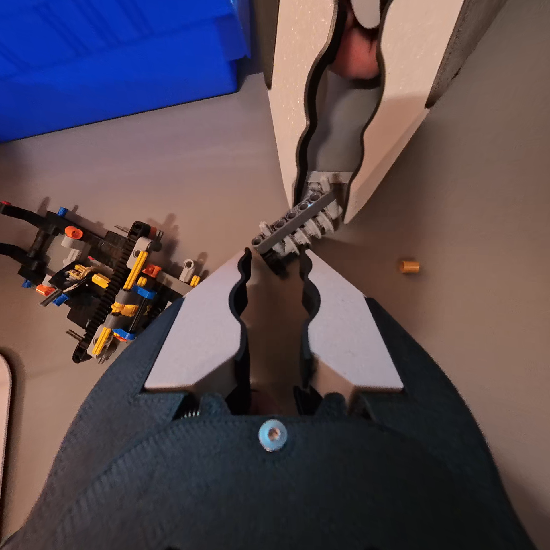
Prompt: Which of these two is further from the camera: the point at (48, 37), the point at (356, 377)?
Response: the point at (48, 37)

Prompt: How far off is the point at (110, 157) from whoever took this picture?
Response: 0.199 m

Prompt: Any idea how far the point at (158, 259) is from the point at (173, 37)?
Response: 0.141 m

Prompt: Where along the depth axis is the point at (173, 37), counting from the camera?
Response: 0.143 m

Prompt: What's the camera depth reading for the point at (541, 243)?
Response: 0.130 m

